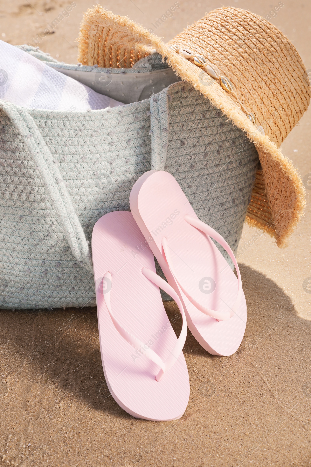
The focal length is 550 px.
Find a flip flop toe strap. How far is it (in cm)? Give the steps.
Location: (136, 340)
Edges: (108, 272), (172, 365)
Span in pixels = sqrt((172 - 108)**2 + (365 - 272)**2) = 113 px
Real span ~ 12.1 cm
Depth = focal length * real span / span in pixels = 550 * 12.1 / 113 = 58.9 cm
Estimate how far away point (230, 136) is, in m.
0.691
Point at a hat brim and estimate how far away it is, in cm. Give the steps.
Location: (275, 167)
Edges: (96, 7), (301, 214)
Span in pixels = sqrt((301 - 96)**2 + (214 - 7)**2) = 291 px
Real span ~ 36.7 cm
Depth = focal length * real span / span in pixels = 550 * 36.7 / 291 = 69.4 cm
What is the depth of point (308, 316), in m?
0.739
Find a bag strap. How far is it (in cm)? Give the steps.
Location: (159, 128)
Edges: (157, 169), (161, 91)
Span in pixels = sqrt((161 - 157)**2 + (169 - 91)**2) = 78 px
Real span ~ 9.2 cm
Depth = focal length * real span / span in pixels = 550 * 9.2 / 78 = 64.9 cm
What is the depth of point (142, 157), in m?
0.659
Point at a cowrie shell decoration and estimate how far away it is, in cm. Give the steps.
Location: (213, 75)
Edges: (173, 44), (264, 131)
Span in pixels = sqrt((264 - 173)**2 + (131 - 44)**2) = 126 px
Real span ~ 15.2 cm
Depth = focal length * real span / span in pixels = 550 * 15.2 / 126 = 66.3 cm
